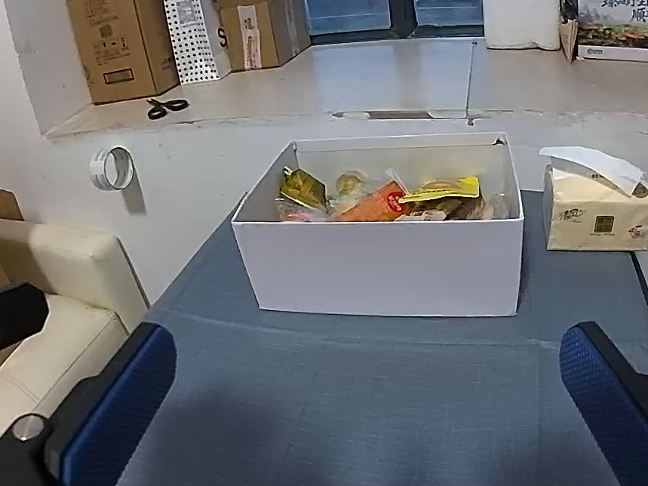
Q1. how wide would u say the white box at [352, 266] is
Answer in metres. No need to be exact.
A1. Around 0.28 m.

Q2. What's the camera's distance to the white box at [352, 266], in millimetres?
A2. Around 446 mm.

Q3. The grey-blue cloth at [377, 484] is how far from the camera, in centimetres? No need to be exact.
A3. Around 31 cm.

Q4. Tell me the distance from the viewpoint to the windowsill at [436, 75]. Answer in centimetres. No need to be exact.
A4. Around 79 cm.

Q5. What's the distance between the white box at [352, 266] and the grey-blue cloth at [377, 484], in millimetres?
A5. Around 208 mm.

